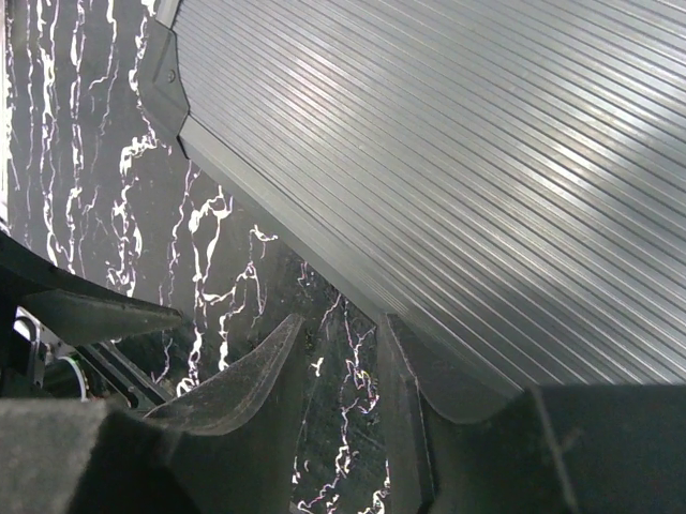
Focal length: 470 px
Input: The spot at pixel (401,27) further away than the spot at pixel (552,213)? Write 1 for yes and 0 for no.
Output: 1
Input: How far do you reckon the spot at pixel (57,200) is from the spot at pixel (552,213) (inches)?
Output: approx. 21.4 in
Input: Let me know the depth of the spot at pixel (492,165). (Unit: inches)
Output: approx. 5.8 in
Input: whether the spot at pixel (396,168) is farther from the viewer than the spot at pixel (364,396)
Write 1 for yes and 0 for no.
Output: 0
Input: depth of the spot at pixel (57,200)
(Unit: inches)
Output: approx. 20.5 in
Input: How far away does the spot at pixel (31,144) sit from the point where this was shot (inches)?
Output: approx. 21.0 in
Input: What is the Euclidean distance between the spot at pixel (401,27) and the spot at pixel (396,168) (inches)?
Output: approx. 2.0 in
